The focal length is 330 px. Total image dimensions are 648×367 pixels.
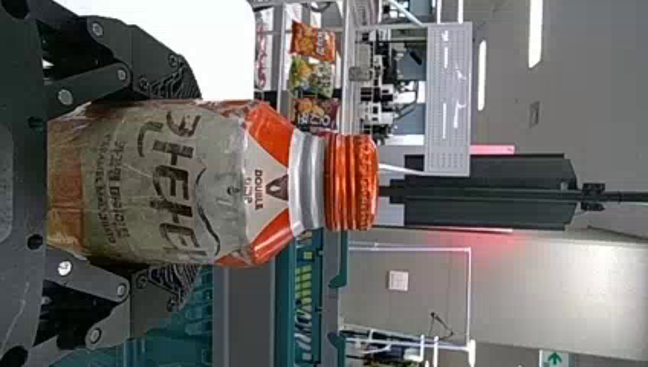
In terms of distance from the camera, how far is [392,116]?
808.8 centimetres

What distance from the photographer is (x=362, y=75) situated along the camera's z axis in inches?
58.06

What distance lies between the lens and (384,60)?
8.796 m

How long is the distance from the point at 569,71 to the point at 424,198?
2738 millimetres

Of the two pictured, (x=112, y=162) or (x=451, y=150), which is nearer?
(x=112, y=162)

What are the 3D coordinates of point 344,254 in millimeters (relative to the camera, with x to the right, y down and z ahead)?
(33, 115, 526)

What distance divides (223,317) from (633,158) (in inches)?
116.76

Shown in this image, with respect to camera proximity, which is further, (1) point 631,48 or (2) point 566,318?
(1) point 631,48

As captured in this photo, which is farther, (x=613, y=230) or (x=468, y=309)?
(x=613, y=230)

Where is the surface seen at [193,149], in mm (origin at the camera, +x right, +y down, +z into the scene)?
(-44, -11, 112)

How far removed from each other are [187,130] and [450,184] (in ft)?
4.823

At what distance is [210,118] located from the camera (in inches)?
4.49

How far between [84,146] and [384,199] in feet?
7.250

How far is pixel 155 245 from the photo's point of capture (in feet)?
0.402

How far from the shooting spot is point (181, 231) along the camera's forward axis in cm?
11.8

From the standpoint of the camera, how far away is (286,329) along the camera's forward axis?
24.2 centimetres

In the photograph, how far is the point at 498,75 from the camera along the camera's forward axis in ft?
16.370
